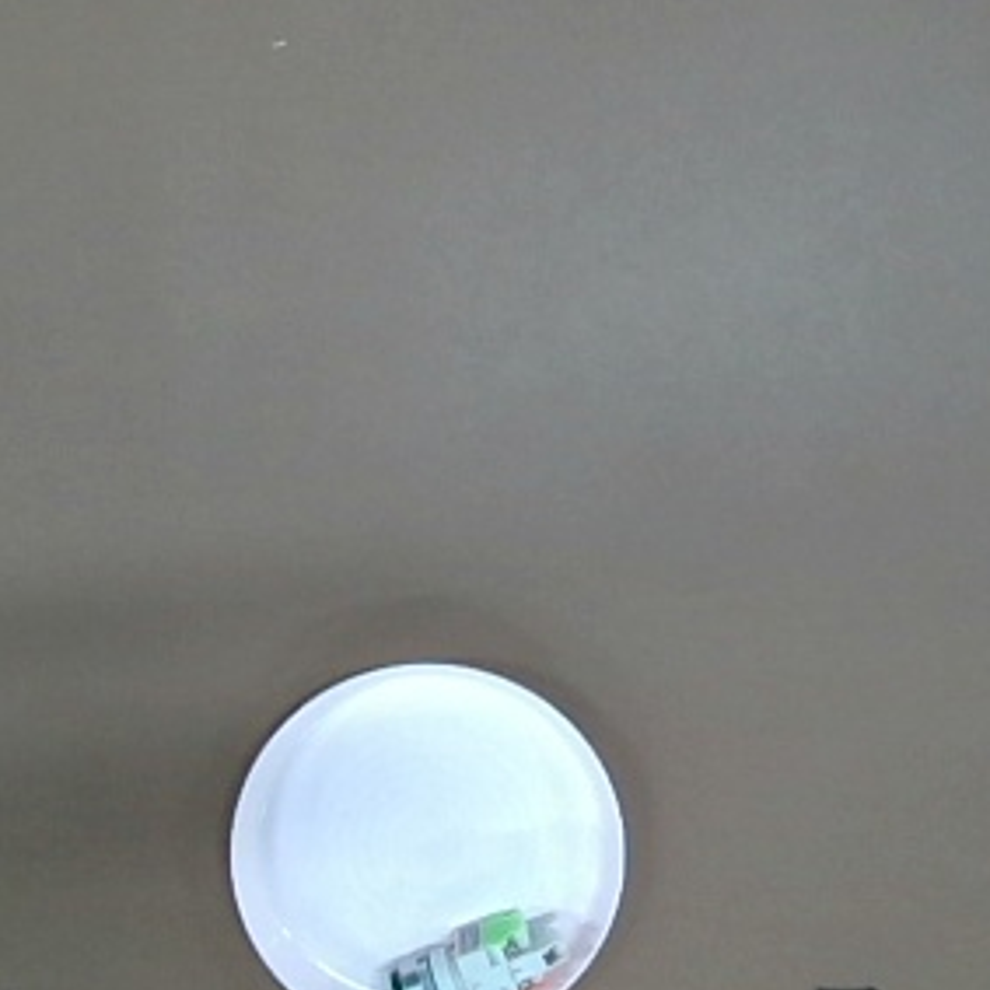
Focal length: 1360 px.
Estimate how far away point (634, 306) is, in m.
0.63
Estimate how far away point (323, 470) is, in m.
0.63
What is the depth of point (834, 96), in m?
0.62
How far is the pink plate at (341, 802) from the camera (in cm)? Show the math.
True size ≈ 18.5 cm
Edge pixels: (232, 857), (624, 857)
Size in the image = 624 − 232 = 392 px
Depth = focal length × true size / size in the image = 1360 × 18.5 / 392 = 64.2 cm
